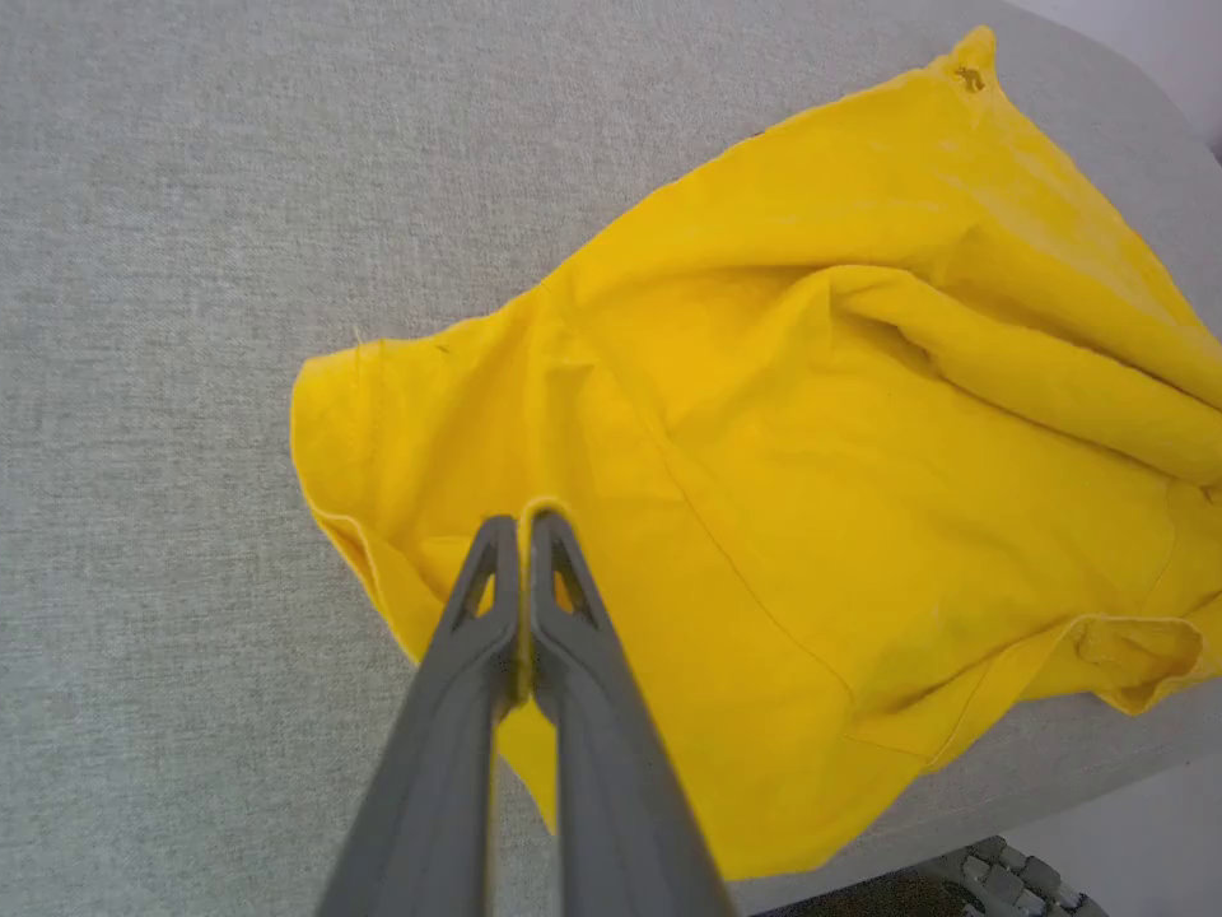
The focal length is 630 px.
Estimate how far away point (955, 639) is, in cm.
19.4
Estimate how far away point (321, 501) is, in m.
0.140
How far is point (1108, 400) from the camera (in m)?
0.219
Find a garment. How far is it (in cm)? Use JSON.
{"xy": [857, 422], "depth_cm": 20.2}
